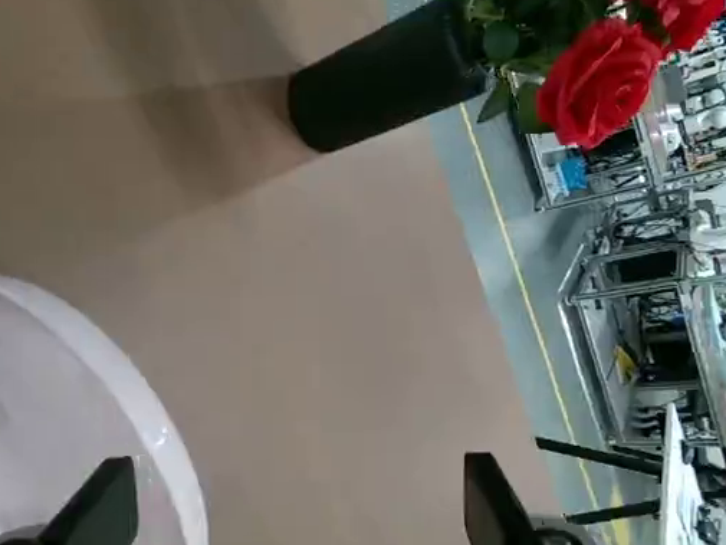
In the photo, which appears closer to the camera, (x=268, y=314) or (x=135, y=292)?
(x=135, y=292)

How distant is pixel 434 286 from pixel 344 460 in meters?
0.299

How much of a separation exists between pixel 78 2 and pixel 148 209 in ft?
0.525

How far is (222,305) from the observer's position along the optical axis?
0.456 m

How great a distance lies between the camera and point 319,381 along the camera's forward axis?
53.9 centimetres

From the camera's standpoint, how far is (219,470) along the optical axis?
1.392 feet

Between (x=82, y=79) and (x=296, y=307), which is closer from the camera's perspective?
(x=82, y=79)

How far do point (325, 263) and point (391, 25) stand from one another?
9.46 inches

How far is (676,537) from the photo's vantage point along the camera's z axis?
1.736 m

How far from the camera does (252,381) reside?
0.469 m

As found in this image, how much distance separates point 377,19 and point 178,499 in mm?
726

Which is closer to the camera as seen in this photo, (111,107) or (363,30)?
(111,107)

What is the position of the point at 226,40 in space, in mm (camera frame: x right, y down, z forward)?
(-130, -220, 517)

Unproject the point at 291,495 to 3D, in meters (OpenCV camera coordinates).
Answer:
(-0.063, 0.193, 0.482)

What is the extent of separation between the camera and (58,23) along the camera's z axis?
378mm

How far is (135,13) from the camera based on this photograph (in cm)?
43.6

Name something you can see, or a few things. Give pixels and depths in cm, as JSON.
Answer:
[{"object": "black vase", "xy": [386, 75], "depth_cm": 51.2}]

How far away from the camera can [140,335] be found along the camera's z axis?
15.35 inches
